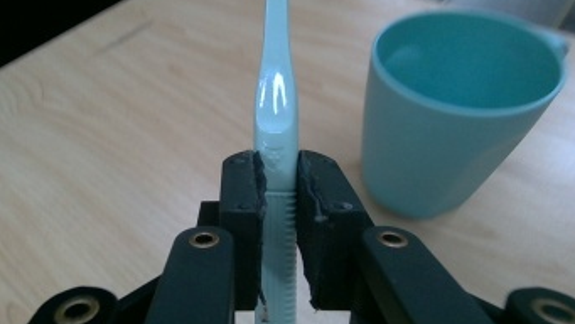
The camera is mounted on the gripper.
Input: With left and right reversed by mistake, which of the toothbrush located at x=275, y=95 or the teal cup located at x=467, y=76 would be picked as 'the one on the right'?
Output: the toothbrush
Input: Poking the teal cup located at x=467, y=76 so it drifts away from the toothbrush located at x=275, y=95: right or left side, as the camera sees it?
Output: left
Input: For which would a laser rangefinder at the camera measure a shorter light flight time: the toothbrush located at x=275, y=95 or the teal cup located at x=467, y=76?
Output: the toothbrush
